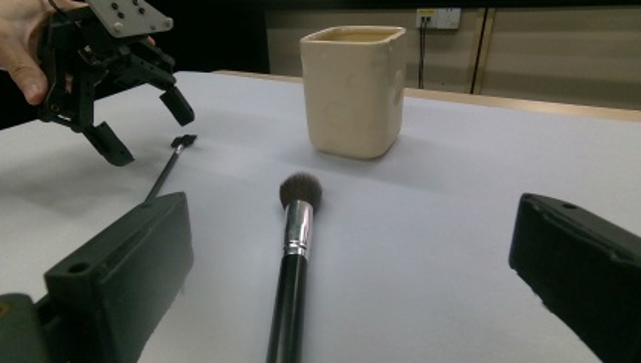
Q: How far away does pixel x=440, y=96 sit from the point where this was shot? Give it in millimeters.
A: 509 millimeters.
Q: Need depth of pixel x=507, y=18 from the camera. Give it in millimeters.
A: Depth: 1243 millimeters.
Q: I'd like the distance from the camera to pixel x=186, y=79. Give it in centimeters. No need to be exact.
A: The camera is 63 centimeters from pixel x=186, y=79.
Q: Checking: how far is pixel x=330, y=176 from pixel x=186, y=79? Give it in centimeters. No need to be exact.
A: approx 46 centimeters
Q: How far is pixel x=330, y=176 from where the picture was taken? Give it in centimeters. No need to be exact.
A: About 30 centimeters.
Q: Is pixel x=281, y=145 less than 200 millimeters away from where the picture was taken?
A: No.
